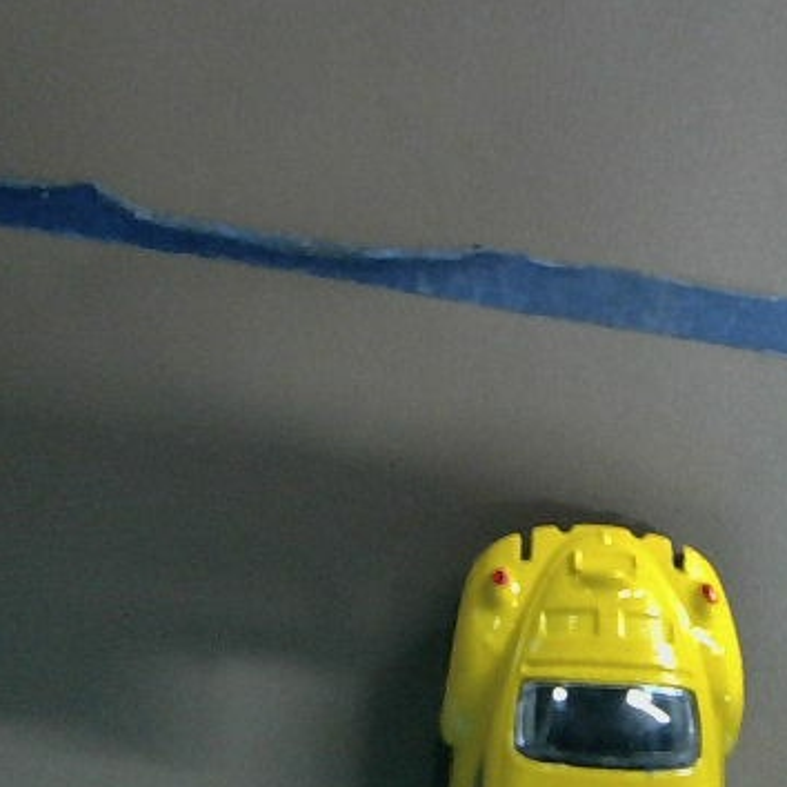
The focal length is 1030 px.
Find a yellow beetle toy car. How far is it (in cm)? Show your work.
Position in the image: (590, 714)
Edges: (447, 685), (743, 685)
Apparent size = 743 - 447 = 296 px
Real size ~ 4.4 cm
Distance from the camera = focal length * real size / apparent size = 1030 * 4.4 / 296 = 15.3 cm
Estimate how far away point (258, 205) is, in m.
0.167
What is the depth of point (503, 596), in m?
0.155
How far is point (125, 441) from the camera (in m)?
0.171
